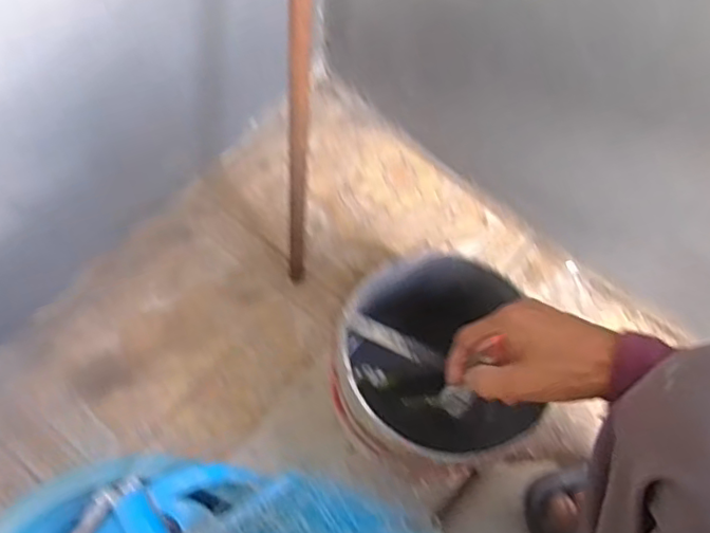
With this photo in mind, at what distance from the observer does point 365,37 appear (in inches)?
33.25

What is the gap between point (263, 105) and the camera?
0.90 meters

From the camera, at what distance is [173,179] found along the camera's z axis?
0.86 metres

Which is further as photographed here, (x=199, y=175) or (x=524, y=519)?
(x=199, y=175)

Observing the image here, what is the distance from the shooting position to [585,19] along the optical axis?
1.984ft

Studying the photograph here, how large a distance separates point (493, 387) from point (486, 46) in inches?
17.08

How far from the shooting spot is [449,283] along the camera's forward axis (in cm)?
58.2

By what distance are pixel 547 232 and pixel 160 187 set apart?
527 mm

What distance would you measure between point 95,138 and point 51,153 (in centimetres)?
5.6

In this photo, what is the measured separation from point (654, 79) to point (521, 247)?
32.9 centimetres

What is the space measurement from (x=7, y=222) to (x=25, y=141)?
0.10m

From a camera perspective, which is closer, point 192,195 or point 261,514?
point 261,514

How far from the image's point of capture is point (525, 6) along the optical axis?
641 millimetres

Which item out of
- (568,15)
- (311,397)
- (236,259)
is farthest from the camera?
(236,259)

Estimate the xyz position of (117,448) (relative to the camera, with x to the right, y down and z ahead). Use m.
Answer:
(-0.288, 0.221, 0.774)

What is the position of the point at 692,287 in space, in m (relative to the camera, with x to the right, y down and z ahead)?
(0.401, 0.024, 0.769)

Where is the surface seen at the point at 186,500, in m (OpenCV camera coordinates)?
(-0.116, 0.160, 0.438)

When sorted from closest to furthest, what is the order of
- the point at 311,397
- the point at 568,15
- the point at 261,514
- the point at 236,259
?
the point at 261,514
the point at 568,15
the point at 311,397
the point at 236,259

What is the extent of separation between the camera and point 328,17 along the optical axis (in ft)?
2.87

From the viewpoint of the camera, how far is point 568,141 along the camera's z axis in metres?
0.75

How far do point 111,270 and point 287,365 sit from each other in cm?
26.9

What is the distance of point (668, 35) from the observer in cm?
56.1
